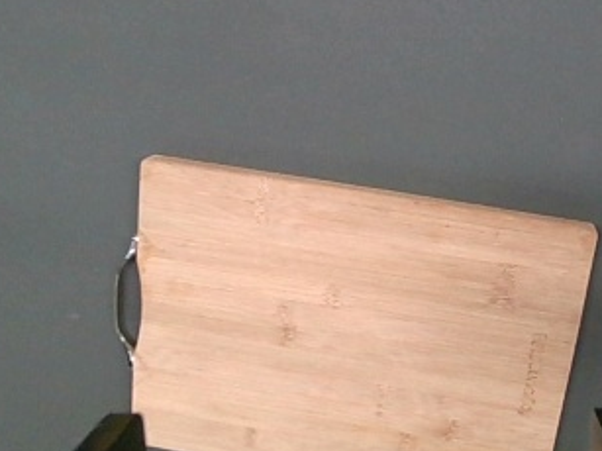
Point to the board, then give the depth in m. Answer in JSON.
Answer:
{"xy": [357, 330], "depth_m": 0.572}

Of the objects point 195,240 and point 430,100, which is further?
point 195,240

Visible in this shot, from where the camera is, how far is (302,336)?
585 mm

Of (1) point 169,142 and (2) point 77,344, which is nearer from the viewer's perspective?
(1) point 169,142

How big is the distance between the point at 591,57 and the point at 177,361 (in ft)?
1.26

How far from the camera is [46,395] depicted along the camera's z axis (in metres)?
0.67

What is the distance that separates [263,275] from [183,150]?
10.9 cm

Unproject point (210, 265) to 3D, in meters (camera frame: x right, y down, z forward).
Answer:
(-0.065, 0.029, 0.584)

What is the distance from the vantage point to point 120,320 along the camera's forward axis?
24.78 inches

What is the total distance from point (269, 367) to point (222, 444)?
81 millimetres

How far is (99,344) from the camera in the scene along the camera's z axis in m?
0.64

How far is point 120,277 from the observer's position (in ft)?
2.02

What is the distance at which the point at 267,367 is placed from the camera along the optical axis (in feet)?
1.97

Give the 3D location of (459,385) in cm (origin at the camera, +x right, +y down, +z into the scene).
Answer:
(11.9, 11.9, 56.6)

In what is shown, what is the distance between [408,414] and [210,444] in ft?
0.53

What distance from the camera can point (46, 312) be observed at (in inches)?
25.36

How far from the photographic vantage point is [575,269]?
0.52 m

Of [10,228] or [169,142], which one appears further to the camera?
[10,228]
